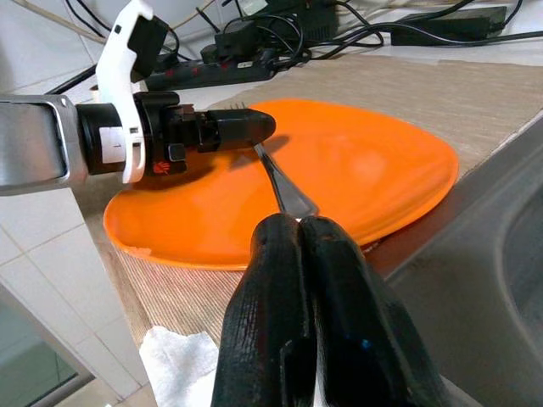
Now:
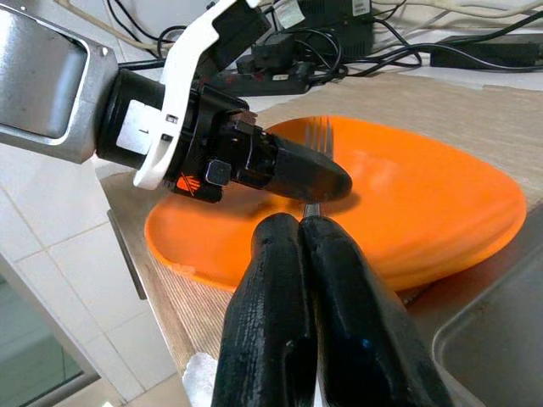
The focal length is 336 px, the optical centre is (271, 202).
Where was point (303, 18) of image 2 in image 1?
[266, 4]
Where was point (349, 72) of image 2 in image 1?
[313, 55]
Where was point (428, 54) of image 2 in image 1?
[389, 33]
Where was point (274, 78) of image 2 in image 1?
[239, 66]
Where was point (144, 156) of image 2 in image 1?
moved
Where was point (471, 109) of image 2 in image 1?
[425, 84]
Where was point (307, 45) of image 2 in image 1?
[271, 31]
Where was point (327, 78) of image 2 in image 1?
[291, 63]
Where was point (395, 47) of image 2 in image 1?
[357, 28]
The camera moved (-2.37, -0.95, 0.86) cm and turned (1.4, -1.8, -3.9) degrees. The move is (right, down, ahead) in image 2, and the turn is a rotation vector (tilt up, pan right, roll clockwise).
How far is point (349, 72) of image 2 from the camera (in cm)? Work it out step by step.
In image 1: (313, 55)
Lens distortion: small
With the camera's turn undone = (313, 55) rotated by (-1.4, 1.8, 3.9) degrees = (333, 68)
Disparity in x = 333 − 349 = -16 px
Pixels from centre = 333 − 271 = 62 px
Depth = (focal length × move right − pixels from centre × move ahead) ÷ disparity = (336 × (-2.37) − 62 × 0.86) ÷ (-16) = (-796.32 − 53.32) ÷ (-16) = -849.64 ÷ (-16) = 53.1 cm
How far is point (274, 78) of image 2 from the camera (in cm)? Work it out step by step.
In image 1: (239, 66)
Lens distortion: small
With the camera's turn undone = (239, 66) rotated by (-1.4, 1.8, 3.9) degrees = (259, 74)
Disparity in x = 259 − 274 = -15 px
Pixels from centre = 259 − 271 = -12 px
Depth = (focal length × move right − pixels from centre × move ahead) ÷ disparity = (336 × (-2.37) − (-12) × 0.86) ÷ (-15) = (-796.32 − (-10.32)) ÷ (-15) = -786 ÷ (-15) = 52.4 cm
